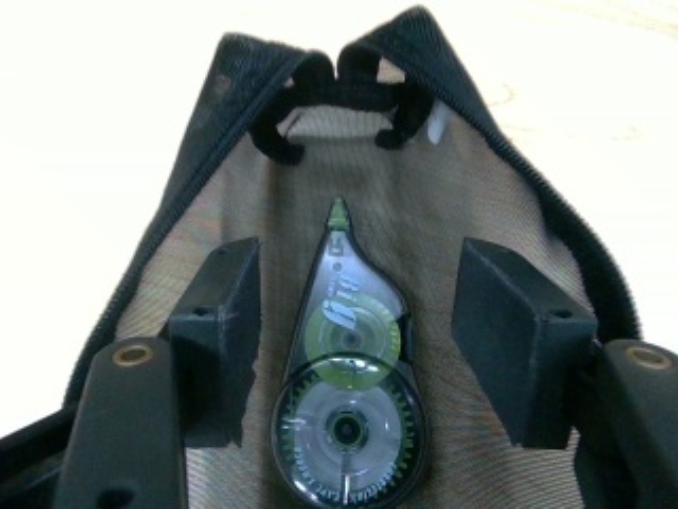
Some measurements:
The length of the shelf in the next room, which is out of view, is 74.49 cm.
In this picture, how far from the camera is the spot at pixel [215, 39]? Round it. -> That's 21 cm.
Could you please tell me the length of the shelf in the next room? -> 74.49 cm
Distance of the open black zip pouch seen at [215, 117] from the lens? Round it. -> I'd say 12 cm.
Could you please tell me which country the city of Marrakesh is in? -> Morocco
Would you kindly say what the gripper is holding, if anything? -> Nothing, it is open
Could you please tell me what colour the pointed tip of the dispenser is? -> Green
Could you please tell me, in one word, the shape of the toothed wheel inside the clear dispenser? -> Round
Tell me if the spot at pixel [492, 463] is nearer to the camera than 7 cm. True or false? -> false
